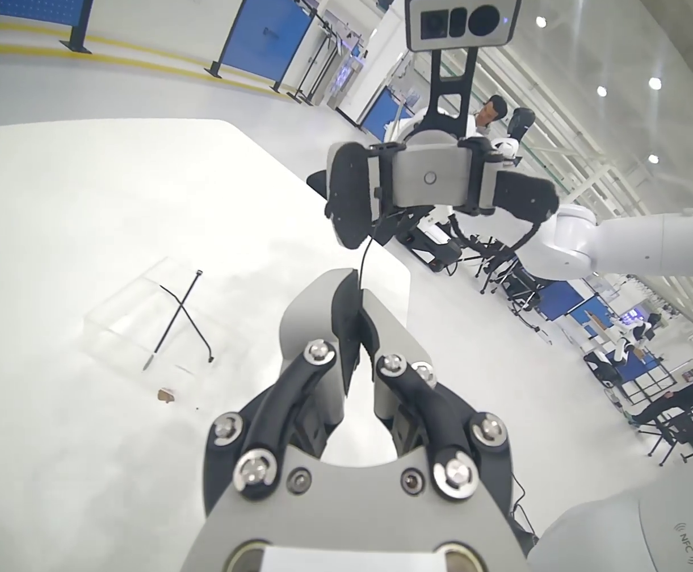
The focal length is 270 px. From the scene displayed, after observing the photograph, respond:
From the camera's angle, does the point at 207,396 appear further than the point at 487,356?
No

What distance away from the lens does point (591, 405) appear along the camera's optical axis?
2.787m

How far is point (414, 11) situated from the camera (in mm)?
149

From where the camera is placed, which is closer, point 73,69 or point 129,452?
point 129,452

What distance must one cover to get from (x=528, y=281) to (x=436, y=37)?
406.7cm

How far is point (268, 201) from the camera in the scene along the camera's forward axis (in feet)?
1.699

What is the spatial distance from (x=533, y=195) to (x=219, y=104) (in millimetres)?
2960

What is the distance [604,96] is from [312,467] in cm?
575.5

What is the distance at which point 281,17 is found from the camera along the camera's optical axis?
2.933 metres

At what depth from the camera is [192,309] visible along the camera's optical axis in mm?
284

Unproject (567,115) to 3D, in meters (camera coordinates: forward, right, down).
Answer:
(3.842, 3.386, -2.634)

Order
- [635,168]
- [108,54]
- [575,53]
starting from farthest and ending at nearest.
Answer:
[635,168] → [575,53] → [108,54]

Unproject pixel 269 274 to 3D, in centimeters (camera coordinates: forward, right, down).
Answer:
(38.9, -10.8, -1.6)

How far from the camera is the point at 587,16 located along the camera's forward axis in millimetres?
3027

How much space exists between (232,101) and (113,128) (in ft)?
9.095

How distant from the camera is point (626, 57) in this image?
9.901 ft

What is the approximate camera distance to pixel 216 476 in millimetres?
63

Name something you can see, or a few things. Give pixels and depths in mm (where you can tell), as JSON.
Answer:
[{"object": "small brown crumb", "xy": [165, 394], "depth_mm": 219}, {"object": "thin black zip tie", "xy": [364, 258]}, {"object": "clear shallow tray", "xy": [109, 320]}]
